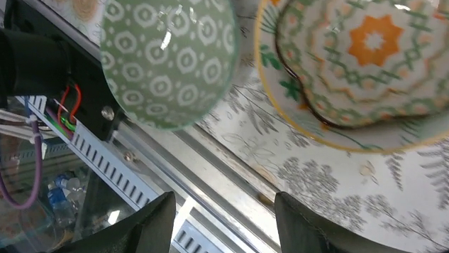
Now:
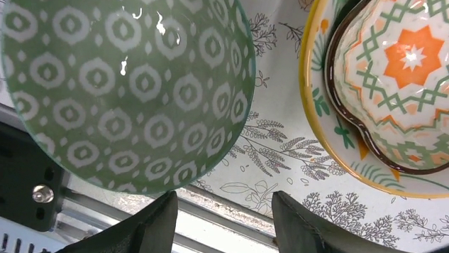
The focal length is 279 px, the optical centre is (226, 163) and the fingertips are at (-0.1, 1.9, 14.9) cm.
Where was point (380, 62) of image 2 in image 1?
[345, 42]
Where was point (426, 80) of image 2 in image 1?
[384, 62]
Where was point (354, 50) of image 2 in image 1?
[321, 28]
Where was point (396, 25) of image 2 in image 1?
[361, 11]
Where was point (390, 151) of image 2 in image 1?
[328, 111]
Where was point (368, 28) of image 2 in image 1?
[333, 10]
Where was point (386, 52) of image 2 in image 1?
[351, 34]
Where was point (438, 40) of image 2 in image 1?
[397, 27]
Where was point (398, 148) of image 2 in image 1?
[338, 111]
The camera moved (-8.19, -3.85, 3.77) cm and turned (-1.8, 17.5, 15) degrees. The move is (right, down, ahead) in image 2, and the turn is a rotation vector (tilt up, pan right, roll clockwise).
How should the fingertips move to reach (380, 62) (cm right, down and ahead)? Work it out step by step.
Match in image 1: (345, 42)
Lens distortion: small
Corrected for the turn = (345, 42) rotated by (1.8, -17.5, -15) degrees = (221, 24)
Disparity in x = 221 - 380 = -159 px
Pixels from centre = 221 - 226 = -5 px
Depth = (focal length × move right - pixels from centre × move ahead) / disparity = (279 × (-8.19) - (-5) × 3.77) / (-159) = (-2285.01 - (-18.85)) / (-159) = -2266.16 / (-159) = 14.3 cm
Right of the camera = (x - centre x) × depth / focal length = (380 - 226) × 14.3 / 279 = 7.9 cm
Down from the camera = (y - centre y) × depth / focal length = (62 - 163) × 14.3 / 279 = -5.2 cm
From the fingertips = (right, down, depth) - fingertips = (7.9, -5.2, 14.3) - (-0.1, 1.9, 14.9) = (8.0, -7.1, -0.6) cm
If I closed now, would that point be between the fingertips? no
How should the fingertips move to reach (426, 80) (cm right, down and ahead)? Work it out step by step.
Match in image 1: (384, 62)
Lens distortion: small
Corrected for the turn = (384, 62) rotated by (1.8, -17.5, -15) degrees = (259, 39)
Disparity in x = 259 - 426 = -167 px
Pixels from centre = 259 - 226 = 33 px
Depth = (focal length × move right - pixels from centre × move ahead) / disparity = (279 × (-8.19) - 33 × 3.77) / (-167) = (-2285.01 - 124.41) / (-167) = -2409.42 / (-167) = 14.4 cm
Right of the camera ≈ 10.5 cm
Down from the camera ≈ -4.4 cm
From the fingertips = (right, down, depth) - fingertips = (10.5, -4.4, 14.4) - (-0.1, 1.9, 14.9) = (10.6, -6.3, -0.5) cm
If I closed now, would that point be between the fingertips? no
